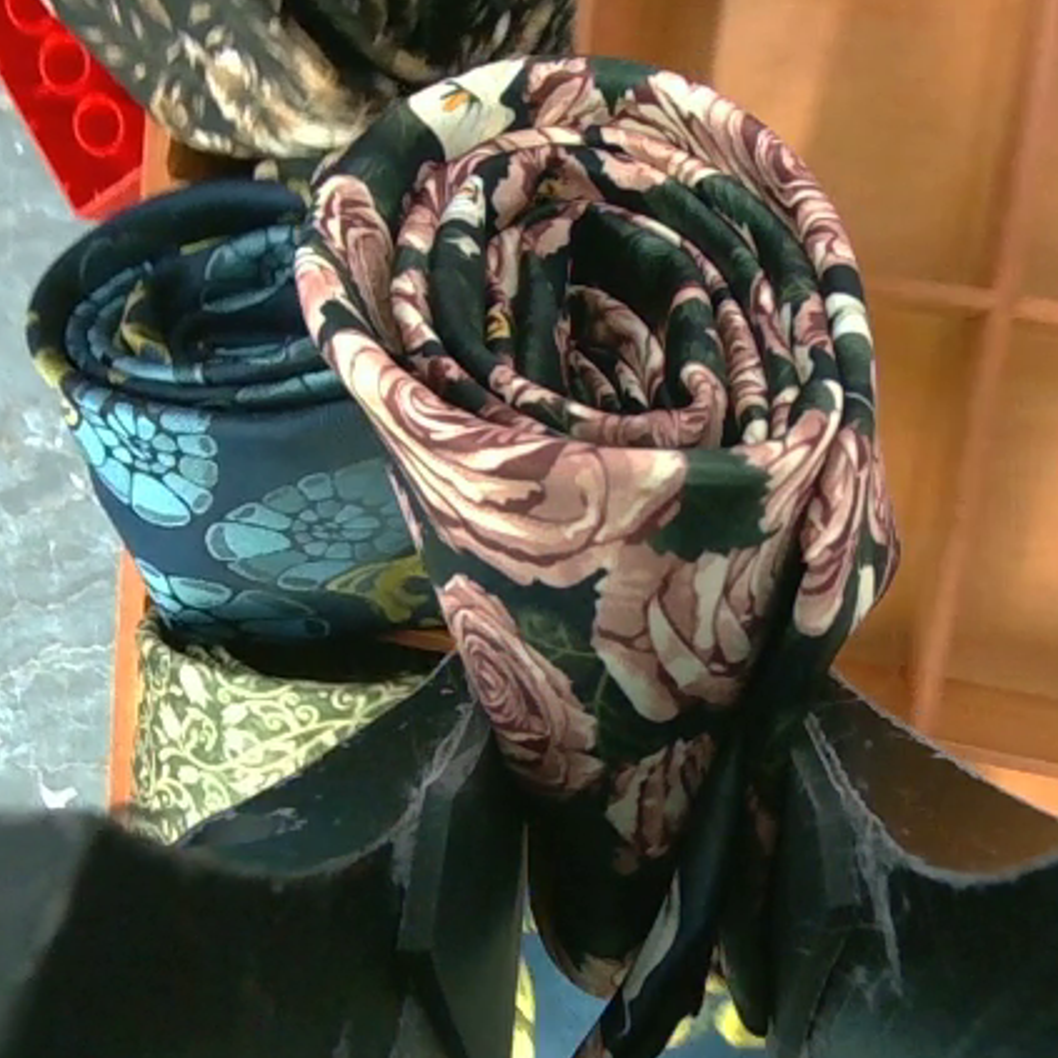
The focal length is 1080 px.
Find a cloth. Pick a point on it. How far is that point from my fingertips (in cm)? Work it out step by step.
Where the fingertips would meet: pixel (638, 620), depth ≈ 15.0 cm
Cloth: pixel (276, 8), depth ≈ 16.4 cm
Forward = object depth - fingertip depth = 16.4 - 15.0 = 1.4 cm
Right of the fingertips ≈ -5.5 cm
Down from the fingertips ≈ -9.1 cm
Straight-line distance = √(forward² + right² + down²) = √(1.4² + (-5.5)² + (-9.1)²) = 10.7 cm
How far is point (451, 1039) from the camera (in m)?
0.071
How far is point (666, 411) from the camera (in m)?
0.100
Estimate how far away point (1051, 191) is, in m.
0.232
